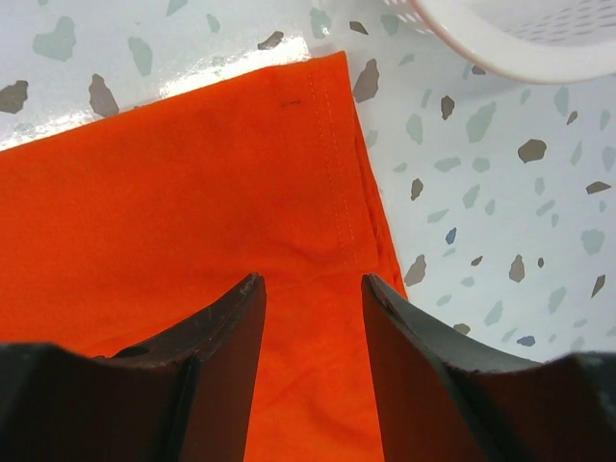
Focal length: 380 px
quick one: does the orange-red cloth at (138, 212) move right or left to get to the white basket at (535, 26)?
Right.
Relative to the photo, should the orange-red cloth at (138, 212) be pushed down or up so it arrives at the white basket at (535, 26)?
Up.
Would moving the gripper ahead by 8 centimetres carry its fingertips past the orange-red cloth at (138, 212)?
Yes.
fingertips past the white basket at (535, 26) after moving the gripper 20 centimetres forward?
Yes.
